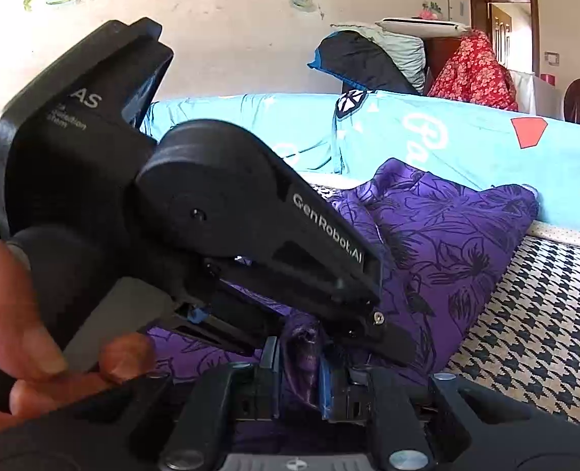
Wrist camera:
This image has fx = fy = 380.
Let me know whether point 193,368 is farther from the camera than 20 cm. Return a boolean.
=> True
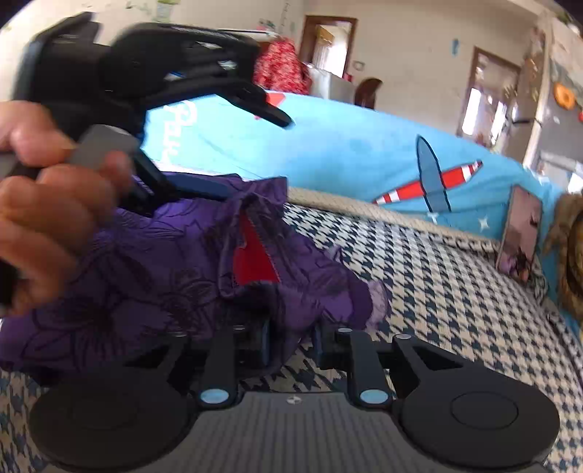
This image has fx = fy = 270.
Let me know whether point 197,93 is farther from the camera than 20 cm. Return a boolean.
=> False
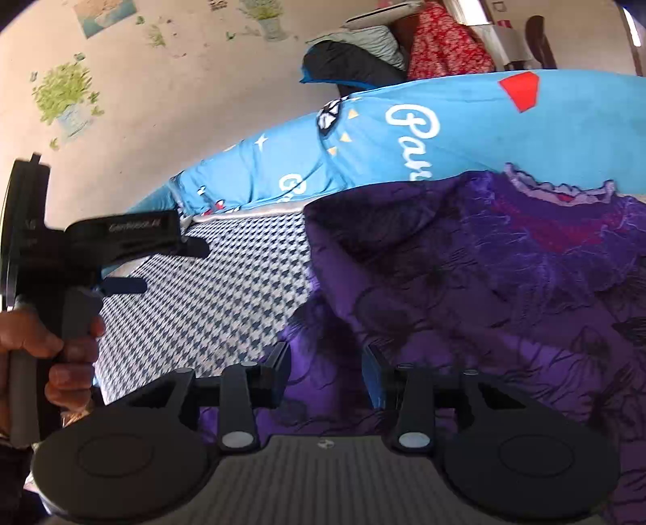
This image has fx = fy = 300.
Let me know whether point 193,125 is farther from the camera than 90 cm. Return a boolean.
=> True
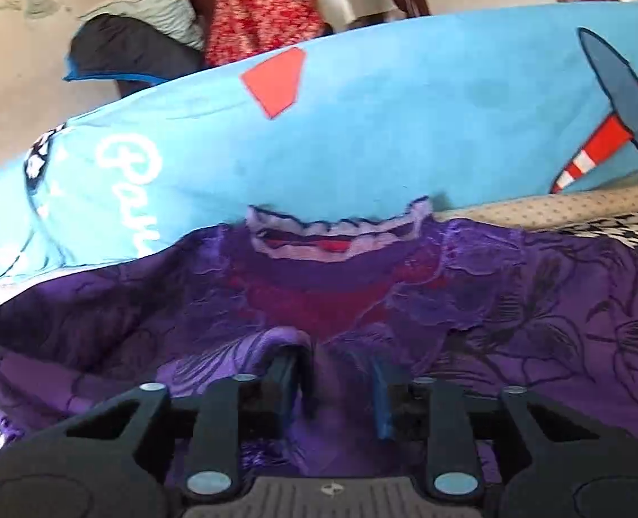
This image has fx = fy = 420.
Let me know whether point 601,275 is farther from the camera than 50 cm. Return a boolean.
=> False
